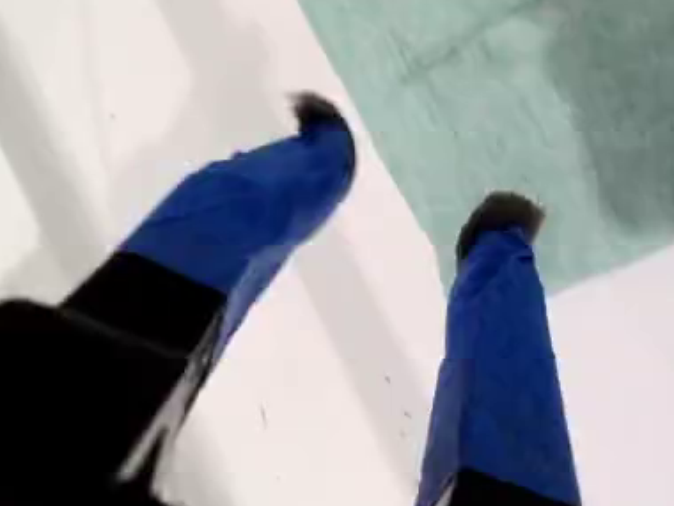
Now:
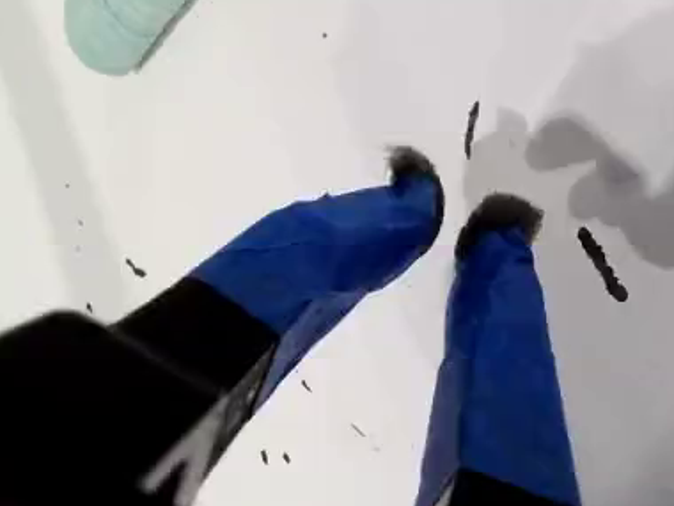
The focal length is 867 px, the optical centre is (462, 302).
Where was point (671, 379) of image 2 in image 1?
out of view
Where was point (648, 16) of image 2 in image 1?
out of view
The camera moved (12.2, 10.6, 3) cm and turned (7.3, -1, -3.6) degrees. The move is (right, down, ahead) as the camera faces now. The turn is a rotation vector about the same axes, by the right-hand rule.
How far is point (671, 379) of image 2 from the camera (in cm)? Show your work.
Same point in image 1: out of view, so can't triangulate
Depth by eye ≈ 15.9 cm
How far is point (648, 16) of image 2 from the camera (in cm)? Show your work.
Same point in image 1: out of view, so can't triangulate
Depth by eye ≈ 14.7 cm
